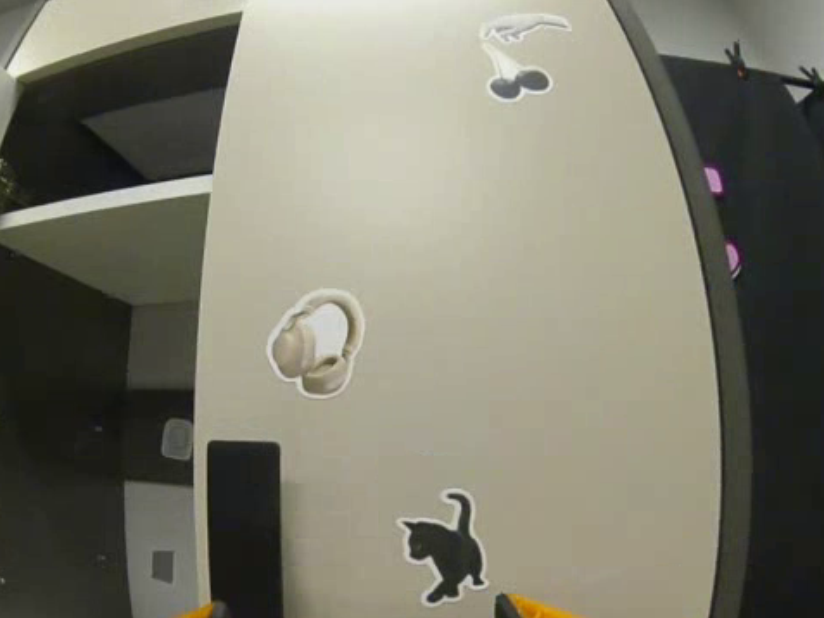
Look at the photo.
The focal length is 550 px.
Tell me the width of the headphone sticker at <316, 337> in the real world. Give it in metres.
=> approx. 0.041 metres
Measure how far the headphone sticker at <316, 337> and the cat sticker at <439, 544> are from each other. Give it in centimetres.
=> approx. 12.0 centimetres
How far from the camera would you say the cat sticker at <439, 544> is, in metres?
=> approx. 0.223 metres
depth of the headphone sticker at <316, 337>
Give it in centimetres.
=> approx. 25.3 centimetres
